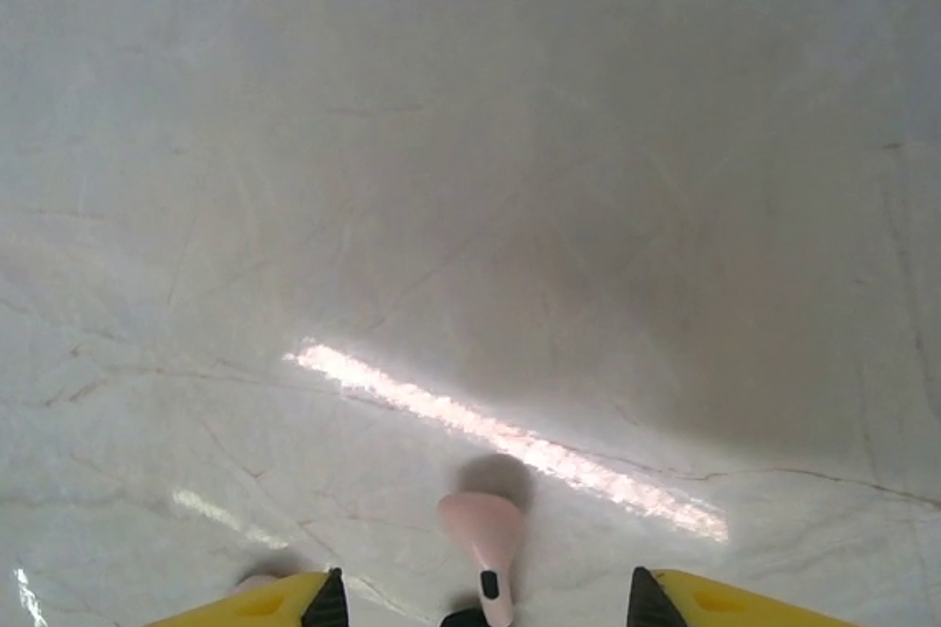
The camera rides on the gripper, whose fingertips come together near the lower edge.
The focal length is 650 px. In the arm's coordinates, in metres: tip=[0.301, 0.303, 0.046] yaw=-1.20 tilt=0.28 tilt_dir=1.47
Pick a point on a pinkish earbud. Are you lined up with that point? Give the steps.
Pinkish earbud: pixel (486, 523)
Spot straight below the gripper: (530, 486)
Error right in the picture ≈ -0.007 m
Error up in the picture ≈ -0.008 m
Picture right, in the arm's axes = (cos(yaw), sin(yaw)) = (cos(-1.20), sin(-1.20)) = (0.362, -0.932)
Picture up, in the arm's axes = (-sin(yaw), cos(yaw)) = (0.932, 0.362)
Move = error right * picture right + error up * picture up = -0.007 * (0.362, -0.932) + (-0.008) * (0.932, 0.362) = (-0.010, 0.004) m
New position = tip + move = (0.301, 0.303) + (-0.010, 0.004) = (0.291, 0.307) m
Distance to move = sqrt((-0.010)^2 + 0.004^2) = 0.011 m
Lined up (within 0.02 m)? 0.011 < 0.02, so yes
